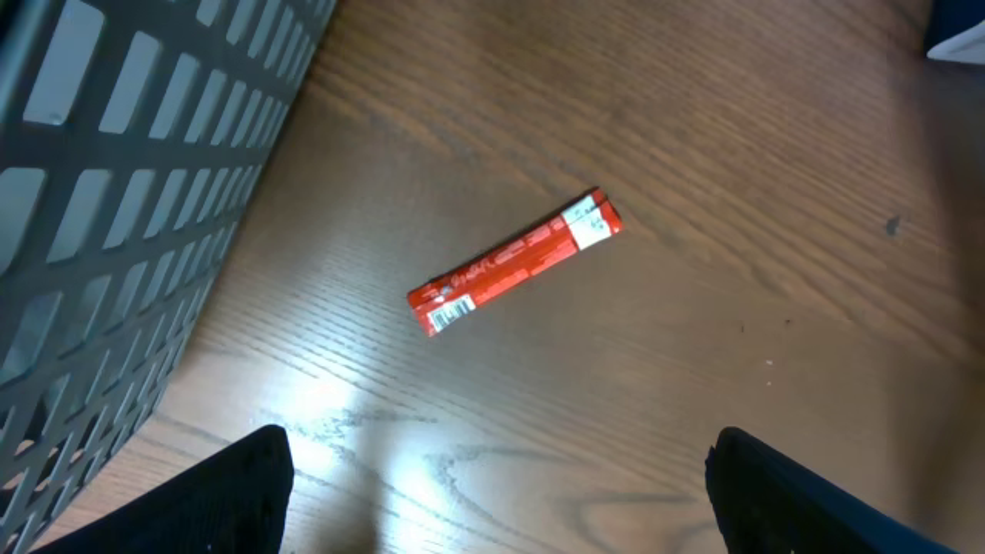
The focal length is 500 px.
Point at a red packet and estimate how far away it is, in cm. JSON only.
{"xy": [587, 222], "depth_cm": 35.3}
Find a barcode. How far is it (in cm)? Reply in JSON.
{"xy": [459, 307], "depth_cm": 35.6}
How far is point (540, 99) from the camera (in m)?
0.34
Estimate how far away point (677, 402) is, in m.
0.40
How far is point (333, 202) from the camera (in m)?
0.34
